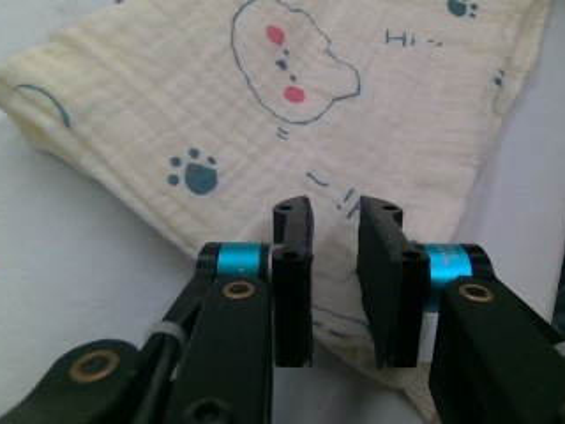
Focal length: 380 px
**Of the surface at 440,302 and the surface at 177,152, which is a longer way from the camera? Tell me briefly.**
The surface at 177,152, by depth.

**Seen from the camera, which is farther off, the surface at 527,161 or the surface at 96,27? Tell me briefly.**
The surface at 527,161.

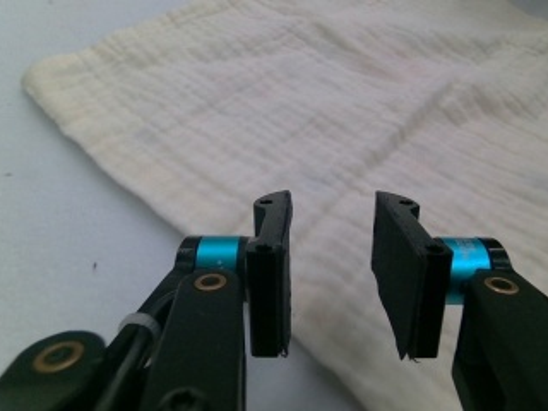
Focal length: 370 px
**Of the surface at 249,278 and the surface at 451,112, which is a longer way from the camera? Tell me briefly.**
The surface at 451,112, by depth.

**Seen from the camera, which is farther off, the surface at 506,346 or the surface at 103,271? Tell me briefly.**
The surface at 103,271.

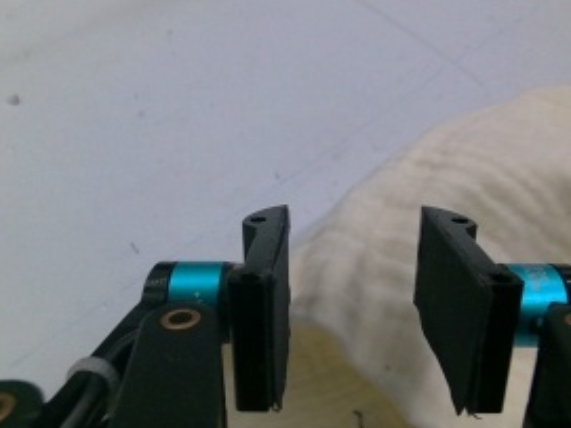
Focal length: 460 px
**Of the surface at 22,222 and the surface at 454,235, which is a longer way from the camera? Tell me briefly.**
The surface at 22,222, by depth.

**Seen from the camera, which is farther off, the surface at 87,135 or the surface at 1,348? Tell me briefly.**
The surface at 87,135.

